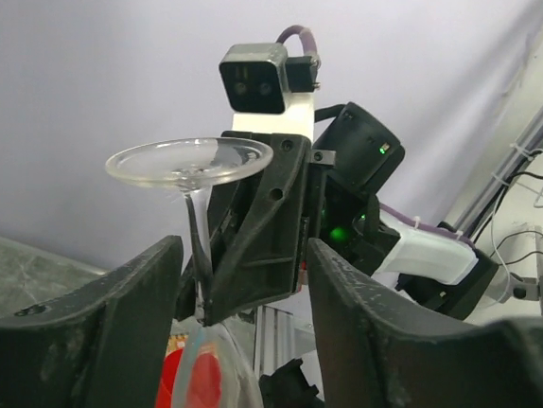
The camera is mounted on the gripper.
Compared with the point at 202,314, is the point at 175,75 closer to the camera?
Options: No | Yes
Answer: No
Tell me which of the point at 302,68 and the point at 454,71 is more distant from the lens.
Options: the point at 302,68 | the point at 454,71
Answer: the point at 454,71
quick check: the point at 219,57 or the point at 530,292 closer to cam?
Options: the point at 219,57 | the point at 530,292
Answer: the point at 219,57
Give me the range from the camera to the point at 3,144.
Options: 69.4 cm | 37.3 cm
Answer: 69.4 cm
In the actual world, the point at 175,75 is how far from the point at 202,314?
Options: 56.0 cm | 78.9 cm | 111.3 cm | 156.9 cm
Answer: 56.0 cm
